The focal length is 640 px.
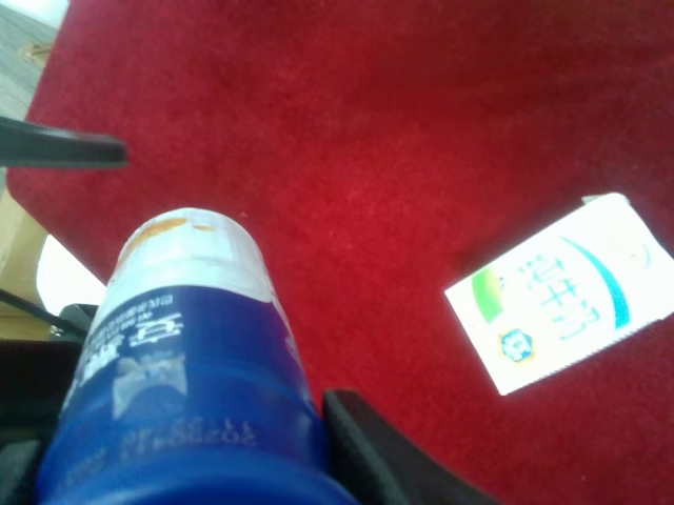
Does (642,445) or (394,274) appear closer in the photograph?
(642,445)

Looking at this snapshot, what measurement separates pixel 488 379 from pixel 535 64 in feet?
0.61

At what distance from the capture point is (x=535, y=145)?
0.38m

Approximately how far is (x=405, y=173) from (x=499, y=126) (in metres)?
0.06

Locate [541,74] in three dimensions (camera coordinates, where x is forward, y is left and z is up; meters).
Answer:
(0.382, -0.116, 0.112)

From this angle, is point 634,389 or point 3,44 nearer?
point 634,389

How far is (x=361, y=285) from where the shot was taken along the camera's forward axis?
42.3 centimetres

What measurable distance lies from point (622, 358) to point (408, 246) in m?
0.14

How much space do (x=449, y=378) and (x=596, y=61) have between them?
0.20m

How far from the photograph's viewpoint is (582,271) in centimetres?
31.2

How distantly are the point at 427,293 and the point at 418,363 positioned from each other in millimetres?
44

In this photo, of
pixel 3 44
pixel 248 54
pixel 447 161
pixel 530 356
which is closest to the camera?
pixel 530 356

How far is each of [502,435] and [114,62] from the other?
478 millimetres

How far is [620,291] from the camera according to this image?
1.000 feet

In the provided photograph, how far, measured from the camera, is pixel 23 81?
193.7 centimetres

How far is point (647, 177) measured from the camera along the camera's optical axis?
0.34 metres

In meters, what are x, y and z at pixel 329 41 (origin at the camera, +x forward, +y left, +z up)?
(0.468, 0.010, 0.162)

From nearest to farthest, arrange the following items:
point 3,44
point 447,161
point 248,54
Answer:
point 447,161
point 248,54
point 3,44

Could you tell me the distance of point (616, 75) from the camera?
359mm

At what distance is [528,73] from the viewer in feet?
1.27

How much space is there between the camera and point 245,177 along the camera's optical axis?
0.49 metres

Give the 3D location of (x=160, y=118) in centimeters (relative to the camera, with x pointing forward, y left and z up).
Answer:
(55.6, 15.7, 12.6)

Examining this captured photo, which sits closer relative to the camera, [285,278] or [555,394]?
[555,394]
